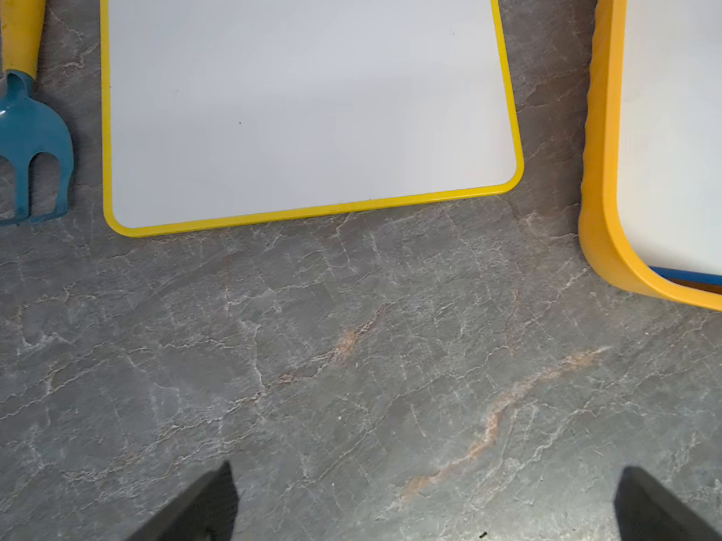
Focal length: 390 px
distance from fingertips to the blue garden fork?
1: 23 cm
2: 36 cm
2
tcp to the yellow-rimmed whiteboard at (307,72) along the approach axis, how far
1: 7 cm
2: 51 cm
3: 26 cm
4: 14 cm
3
Along the gripper's own up/down axis, how far is the yellow-rimmed whiteboard from the gripper's pointing line?
1: down: 8 cm
2: up: 8 cm
2
Align with the yellow-rimmed whiteboard: left or right?
1: right
2: left
2
